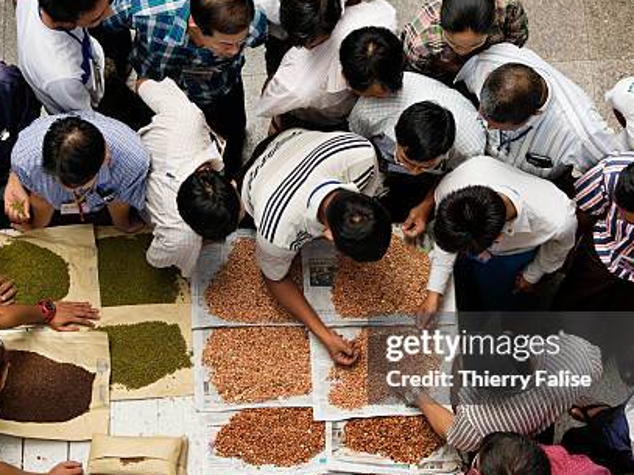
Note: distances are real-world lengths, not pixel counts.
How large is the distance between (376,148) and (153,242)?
0.77m

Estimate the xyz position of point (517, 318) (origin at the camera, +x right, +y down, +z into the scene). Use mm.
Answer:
(710, 287, 3337)

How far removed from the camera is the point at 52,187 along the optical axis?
2.86 meters

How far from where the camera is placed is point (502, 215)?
265cm

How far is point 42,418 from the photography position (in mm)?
2906

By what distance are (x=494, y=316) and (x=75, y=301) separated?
142 cm

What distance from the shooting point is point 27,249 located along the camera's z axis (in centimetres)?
310

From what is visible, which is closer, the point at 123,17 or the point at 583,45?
the point at 123,17

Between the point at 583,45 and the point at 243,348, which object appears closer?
the point at 243,348

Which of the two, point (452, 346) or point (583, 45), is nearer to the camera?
point (452, 346)

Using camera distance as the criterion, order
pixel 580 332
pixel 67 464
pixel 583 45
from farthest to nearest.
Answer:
pixel 583 45 > pixel 580 332 > pixel 67 464

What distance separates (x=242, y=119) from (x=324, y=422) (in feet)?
4.20

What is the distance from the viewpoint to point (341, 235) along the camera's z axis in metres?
2.55

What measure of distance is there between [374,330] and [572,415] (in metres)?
0.82

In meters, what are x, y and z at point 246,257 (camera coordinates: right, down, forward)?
(-0.24, 0.07, 3.14)

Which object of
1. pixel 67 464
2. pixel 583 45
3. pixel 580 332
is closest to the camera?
pixel 67 464

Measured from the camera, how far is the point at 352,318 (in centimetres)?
304

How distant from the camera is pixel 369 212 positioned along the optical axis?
2.54 m

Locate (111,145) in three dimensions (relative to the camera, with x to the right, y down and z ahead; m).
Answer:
(-0.62, -0.28, 2.82)

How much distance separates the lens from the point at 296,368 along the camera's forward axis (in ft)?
9.81

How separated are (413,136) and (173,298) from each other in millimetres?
968

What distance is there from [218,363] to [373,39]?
1.12 meters

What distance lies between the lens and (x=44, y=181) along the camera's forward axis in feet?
9.36
